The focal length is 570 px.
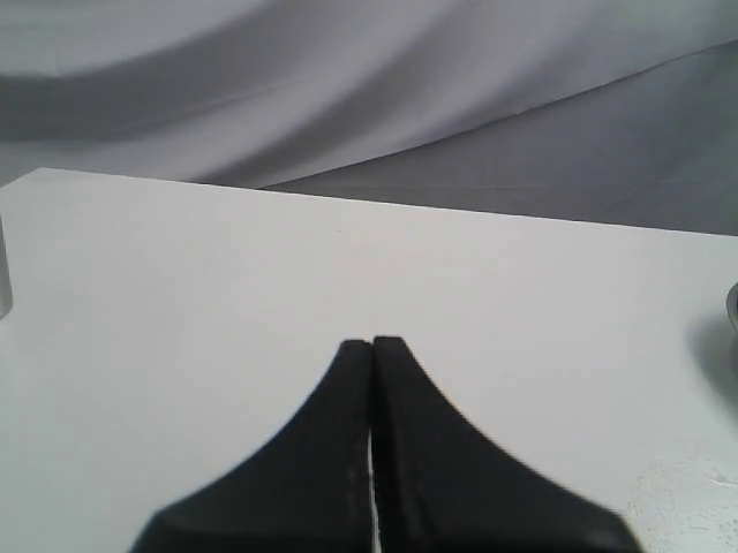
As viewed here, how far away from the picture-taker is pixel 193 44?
3.317ft

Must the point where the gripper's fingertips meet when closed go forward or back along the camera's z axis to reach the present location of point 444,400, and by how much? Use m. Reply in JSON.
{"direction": "back", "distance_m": 0.030}

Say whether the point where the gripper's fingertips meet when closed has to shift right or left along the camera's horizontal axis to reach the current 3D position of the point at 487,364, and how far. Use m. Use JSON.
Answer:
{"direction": "right", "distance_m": 0.089}

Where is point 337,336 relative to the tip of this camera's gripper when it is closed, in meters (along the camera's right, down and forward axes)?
(-0.025, 0.036, 0.329)

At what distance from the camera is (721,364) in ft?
1.448

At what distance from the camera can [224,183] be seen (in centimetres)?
113.5

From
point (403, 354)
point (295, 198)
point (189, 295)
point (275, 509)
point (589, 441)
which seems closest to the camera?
point (275, 509)

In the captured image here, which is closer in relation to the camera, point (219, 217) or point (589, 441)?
point (589, 441)

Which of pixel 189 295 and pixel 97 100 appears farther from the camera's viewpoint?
pixel 97 100

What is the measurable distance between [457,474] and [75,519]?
0.310 metres

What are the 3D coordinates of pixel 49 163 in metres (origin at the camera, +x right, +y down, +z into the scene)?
(-0.635, -0.176, 1.146)

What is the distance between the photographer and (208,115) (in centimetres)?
107.7

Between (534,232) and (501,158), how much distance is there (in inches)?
19.95

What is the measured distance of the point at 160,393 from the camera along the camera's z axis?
0.386 m

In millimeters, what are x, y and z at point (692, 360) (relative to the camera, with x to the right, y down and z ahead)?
(252, 85, 444)

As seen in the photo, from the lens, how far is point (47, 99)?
1.075 m

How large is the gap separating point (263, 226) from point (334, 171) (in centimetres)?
54.6

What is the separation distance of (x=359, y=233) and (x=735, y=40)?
2.605 feet

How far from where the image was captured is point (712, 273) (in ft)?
1.846

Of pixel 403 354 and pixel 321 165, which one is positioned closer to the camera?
pixel 403 354

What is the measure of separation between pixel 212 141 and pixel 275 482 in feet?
3.620

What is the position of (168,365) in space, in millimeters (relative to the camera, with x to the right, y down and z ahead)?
(-142, 83, 410)

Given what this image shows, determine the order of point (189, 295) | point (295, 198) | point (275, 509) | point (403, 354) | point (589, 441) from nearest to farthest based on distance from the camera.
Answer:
point (275, 509)
point (403, 354)
point (589, 441)
point (189, 295)
point (295, 198)

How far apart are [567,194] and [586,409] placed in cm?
80.9

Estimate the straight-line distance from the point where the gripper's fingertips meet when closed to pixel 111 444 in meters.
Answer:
0.289

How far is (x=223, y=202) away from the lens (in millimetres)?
657

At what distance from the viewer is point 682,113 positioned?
1.031 m
